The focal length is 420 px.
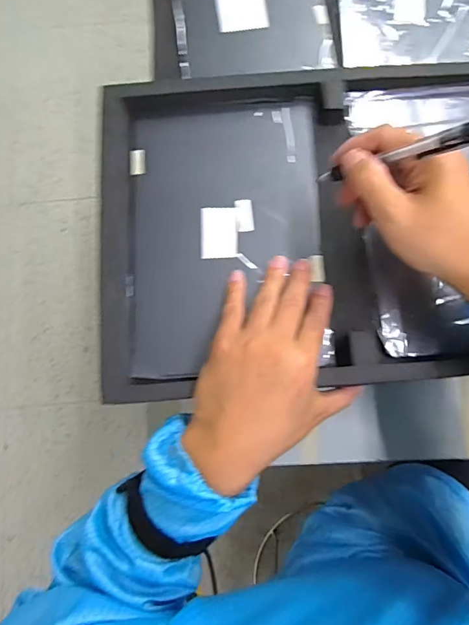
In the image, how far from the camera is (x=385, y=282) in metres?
0.362

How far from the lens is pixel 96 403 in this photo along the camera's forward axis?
3.663ft

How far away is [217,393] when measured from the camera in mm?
309

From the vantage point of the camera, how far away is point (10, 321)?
1.187 m

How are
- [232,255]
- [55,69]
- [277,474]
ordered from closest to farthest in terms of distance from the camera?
[232,255] < [277,474] < [55,69]

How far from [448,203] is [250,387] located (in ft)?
0.601

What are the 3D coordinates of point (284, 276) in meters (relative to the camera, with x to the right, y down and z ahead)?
(0.045, -0.030, 0.356)

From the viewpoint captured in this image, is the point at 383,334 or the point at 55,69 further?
the point at 55,69

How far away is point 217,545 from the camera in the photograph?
1040mm

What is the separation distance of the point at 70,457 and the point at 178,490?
0.925 metres

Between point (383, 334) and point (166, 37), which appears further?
point (166, 37)

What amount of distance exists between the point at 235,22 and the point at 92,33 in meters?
1.079

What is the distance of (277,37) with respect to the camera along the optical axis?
486 millimetres

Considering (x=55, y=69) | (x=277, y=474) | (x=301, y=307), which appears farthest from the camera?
(x=55, y=69)

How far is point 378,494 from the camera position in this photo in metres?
0.556

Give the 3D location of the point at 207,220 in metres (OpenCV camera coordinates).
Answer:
(-0.022, -0.082, 0.384)

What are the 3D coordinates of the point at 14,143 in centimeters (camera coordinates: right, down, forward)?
(-64.7, -50.1, 131.8)

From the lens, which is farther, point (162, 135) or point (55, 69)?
point (55, 69)

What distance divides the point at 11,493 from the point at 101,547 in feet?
3.082

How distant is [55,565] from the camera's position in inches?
14.06

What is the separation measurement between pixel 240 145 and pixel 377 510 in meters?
0.482

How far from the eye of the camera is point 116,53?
1.332 metres

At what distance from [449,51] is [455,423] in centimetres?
44.4
